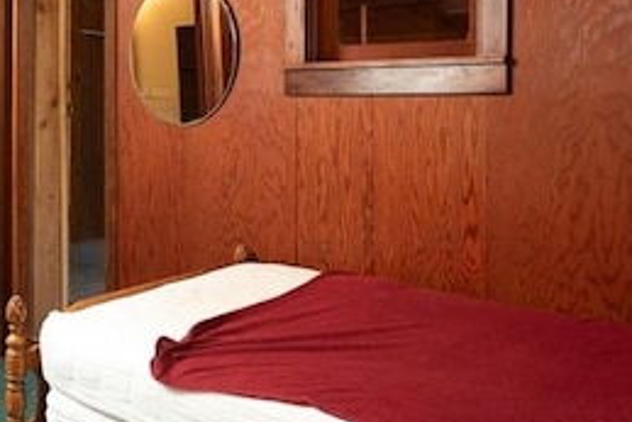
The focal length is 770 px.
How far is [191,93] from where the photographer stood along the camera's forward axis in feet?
10.2

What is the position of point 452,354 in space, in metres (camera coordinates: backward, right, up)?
(-1.87, 0.31, -0.33)

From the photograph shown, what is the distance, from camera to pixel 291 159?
286 centimetres

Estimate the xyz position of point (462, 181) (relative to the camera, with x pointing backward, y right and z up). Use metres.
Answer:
(-2.51, 0.45, 0.10)

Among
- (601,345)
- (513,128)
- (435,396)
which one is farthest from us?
(513,128)

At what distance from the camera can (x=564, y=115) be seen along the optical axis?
2318 millimetres

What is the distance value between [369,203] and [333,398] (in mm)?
1179

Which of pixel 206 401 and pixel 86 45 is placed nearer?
pixel 206 401

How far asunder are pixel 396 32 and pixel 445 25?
8.1 inches

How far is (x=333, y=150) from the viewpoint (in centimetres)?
276

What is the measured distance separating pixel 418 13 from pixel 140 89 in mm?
1255

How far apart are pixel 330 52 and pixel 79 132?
13.8 feet

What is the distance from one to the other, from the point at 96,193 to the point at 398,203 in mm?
4580

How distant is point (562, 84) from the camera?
232 centimetres

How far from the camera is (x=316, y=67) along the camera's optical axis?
274 cm

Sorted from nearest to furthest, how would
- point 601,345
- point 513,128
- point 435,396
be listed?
point 435,396, point 601,345, point 513,128

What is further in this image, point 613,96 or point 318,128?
point 318,128

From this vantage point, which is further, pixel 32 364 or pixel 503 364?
pixel 32 364

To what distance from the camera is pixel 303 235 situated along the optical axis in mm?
2863

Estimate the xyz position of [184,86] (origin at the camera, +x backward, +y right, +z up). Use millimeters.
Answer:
(-3135, -550, 515)

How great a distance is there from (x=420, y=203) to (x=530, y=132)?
42 centimetres

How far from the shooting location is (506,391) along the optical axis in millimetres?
1648

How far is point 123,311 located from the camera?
83.3 inches
